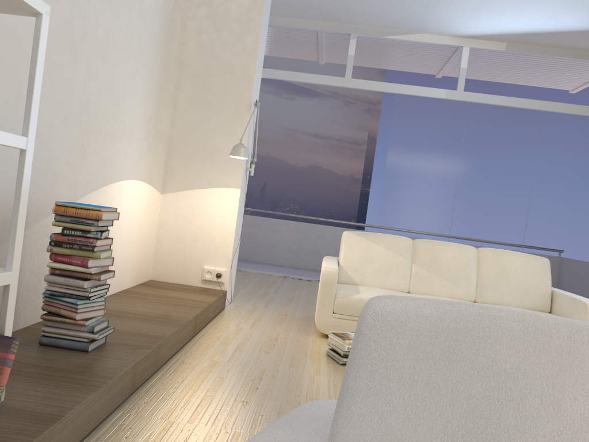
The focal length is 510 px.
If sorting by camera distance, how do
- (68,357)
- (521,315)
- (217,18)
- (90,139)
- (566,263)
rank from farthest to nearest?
(566,263) > (217,18) > (90,139) > (68,357) > (521,315)

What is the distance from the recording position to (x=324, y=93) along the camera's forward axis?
13598 mm

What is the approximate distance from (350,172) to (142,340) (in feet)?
37.8

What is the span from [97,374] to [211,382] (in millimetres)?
704

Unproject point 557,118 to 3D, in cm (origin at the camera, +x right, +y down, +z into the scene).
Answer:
(356, -138, 691)

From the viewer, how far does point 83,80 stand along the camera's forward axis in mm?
2968

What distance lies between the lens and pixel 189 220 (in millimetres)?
4610

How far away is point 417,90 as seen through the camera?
6999 millimetres

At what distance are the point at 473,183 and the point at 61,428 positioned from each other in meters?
6.31

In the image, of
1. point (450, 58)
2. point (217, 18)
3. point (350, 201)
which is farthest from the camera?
point (350, 201)

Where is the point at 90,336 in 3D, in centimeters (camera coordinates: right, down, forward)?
(-98, 55, 244)

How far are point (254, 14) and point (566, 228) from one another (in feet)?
16.7

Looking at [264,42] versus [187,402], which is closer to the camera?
[187,402]

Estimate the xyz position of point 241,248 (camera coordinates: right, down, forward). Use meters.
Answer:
(-0.87, 0.45, 8.32)

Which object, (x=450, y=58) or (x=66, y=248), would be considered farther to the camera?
(x=450, y=58)

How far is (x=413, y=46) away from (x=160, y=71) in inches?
172

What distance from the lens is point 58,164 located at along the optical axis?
2.82 m

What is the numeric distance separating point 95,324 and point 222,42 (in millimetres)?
2968

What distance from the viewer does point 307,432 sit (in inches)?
35.8

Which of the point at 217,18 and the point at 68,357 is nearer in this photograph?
the point at 68,357

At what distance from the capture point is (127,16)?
11.3 feet

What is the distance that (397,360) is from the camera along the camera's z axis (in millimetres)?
805

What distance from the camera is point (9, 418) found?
169 centimetres
